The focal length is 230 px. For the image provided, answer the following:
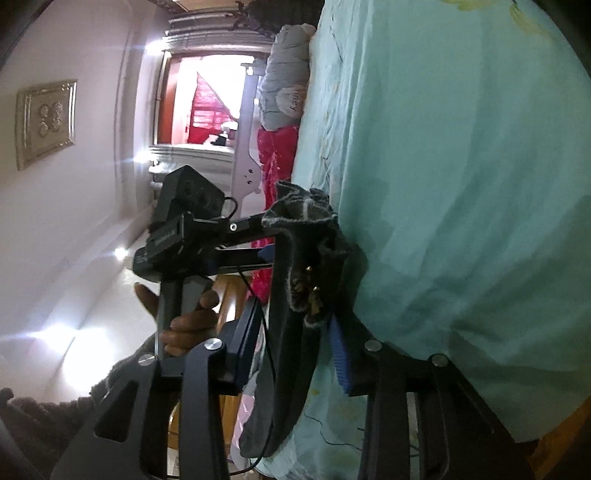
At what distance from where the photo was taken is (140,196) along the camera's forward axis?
2.468 m

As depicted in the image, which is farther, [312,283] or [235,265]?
[235,265]

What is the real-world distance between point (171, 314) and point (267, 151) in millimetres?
1242

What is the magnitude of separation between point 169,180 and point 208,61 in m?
3.248

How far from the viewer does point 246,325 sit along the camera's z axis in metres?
0.094

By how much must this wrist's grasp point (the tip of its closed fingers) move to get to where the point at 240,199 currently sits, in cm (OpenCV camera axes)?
(-48.9, -42.9, 189.8)

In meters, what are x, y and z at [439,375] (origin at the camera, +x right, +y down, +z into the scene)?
(0.048, 0.043, 0.053)

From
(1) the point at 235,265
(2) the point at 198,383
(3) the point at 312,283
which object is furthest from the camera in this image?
(1) the point at 235,265

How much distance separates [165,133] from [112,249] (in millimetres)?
1686

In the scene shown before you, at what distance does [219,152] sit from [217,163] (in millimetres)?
149

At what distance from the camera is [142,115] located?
2020 mm

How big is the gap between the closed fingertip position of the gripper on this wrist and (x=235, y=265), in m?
0.125

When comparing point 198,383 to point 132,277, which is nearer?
point 198,383

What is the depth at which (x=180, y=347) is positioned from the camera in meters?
0.178

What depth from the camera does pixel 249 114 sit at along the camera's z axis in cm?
165.8

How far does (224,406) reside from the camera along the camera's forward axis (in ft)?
4.118

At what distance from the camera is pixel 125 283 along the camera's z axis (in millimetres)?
2106

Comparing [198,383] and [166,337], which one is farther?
[166,337]

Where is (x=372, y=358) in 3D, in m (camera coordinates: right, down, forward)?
(0.027, 0.040, 0.067)

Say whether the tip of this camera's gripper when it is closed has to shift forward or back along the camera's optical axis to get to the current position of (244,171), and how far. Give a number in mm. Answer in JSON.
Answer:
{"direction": "forward", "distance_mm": 1763}

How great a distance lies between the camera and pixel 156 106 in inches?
87.13

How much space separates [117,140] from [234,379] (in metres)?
3.099

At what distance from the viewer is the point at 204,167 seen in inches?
99.76

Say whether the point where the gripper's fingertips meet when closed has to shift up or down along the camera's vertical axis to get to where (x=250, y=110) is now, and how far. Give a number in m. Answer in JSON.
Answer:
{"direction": "up", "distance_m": 1.133}

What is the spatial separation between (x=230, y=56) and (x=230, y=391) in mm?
3256

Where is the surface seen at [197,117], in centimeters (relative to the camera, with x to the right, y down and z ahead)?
(-148.7, -194.2, 291.1)

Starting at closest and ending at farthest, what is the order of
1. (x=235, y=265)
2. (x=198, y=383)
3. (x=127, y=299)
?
(x=198, y=383) → (x=235, y=265) → (x=127, y=299)
